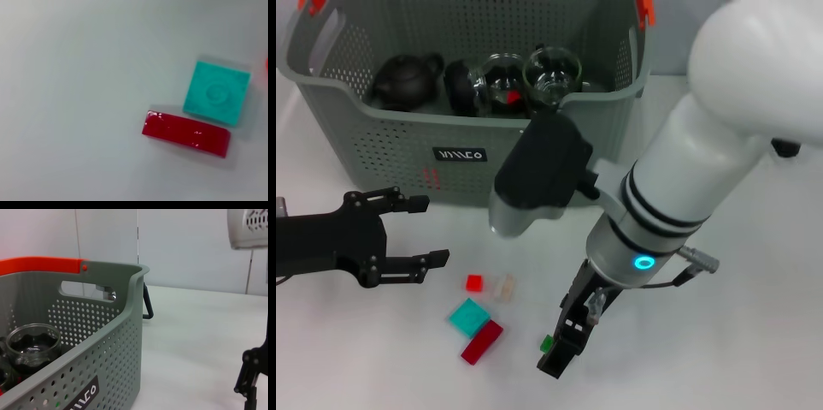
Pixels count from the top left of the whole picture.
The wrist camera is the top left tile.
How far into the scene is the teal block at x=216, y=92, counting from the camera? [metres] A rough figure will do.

roughly 0.24 m

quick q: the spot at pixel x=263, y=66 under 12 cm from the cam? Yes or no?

no

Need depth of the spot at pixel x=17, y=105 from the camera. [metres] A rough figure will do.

roughly 0.27 m

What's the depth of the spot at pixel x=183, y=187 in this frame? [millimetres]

roughly 239 mm

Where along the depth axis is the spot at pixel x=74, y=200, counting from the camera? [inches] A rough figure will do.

roughly 10 in

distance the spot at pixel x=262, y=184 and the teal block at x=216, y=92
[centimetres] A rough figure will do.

roughly 6 cm

